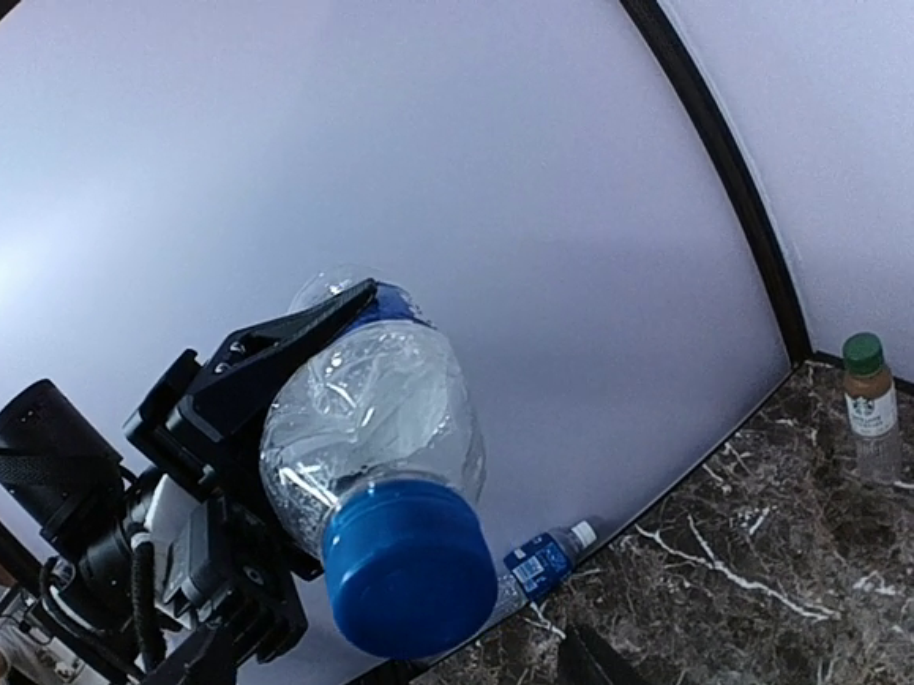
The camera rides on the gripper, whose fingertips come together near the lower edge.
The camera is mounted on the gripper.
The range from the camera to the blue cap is 8.4 cm.
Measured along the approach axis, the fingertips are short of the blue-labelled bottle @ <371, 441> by 4.4 cm.
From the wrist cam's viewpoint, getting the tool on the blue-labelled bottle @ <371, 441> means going up.
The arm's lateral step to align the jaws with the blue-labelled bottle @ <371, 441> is 0.6 cm to the left.
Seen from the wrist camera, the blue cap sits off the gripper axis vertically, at 2.2 cm up.
